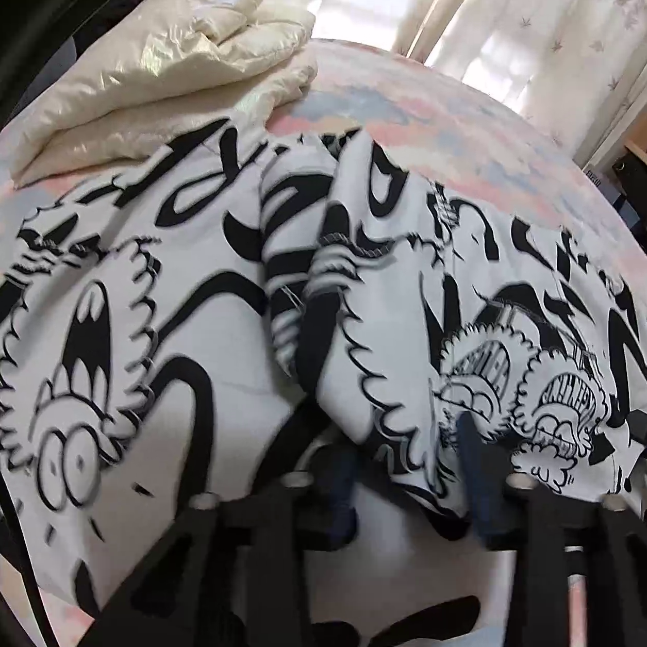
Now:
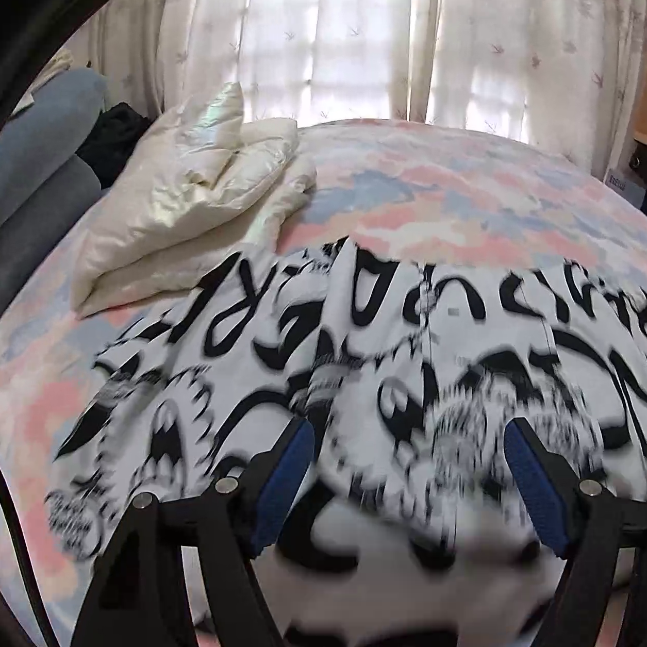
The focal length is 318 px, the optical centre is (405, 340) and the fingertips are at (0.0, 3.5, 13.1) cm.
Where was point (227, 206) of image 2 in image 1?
[230, 65]
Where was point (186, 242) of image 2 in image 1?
[166, 100]
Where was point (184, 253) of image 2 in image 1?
[157, 114]
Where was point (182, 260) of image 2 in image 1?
[152, 121]
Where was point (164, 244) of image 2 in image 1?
[139, 98]
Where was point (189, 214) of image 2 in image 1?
[184, 64]
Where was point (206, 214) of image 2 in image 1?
[203, 69]
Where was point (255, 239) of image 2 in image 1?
[247, 110]
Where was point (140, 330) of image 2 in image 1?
[82, 194]
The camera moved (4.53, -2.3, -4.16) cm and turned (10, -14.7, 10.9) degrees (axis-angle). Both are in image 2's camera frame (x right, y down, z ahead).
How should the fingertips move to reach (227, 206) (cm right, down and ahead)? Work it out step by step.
Match in image 1: (230, 65)
Lens distortion: too large to triangulate
Depth ≈ 24.2 cm
Right of the camera ≈ -16.5 cm
Down from the camera ≈ -12.4 cm
From the fingertips = (right, down, depth) - fingertips = (-16.5, -12.4, 24.2) - (0.0, 3.5, 13.1) = (-16.5, -15.9, 11.1) cm
Between the fingers? no
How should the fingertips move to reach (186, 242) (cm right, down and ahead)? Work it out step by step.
Match in image 1: (166, 100)
Lens distortion: too large to triangulate
Depth ≈ 23.5 cm
Right of the camera ≈ -20.4 cm
Down from the camera ≈ -9.2 cm
From the fingertips = (right, down, depth) - fingertips = (-20.4, -9.2, 23.5) - (0.0, 3.5, 13.1) = (-20.4, -12.7, 10.4) cm
Between the fingers? no
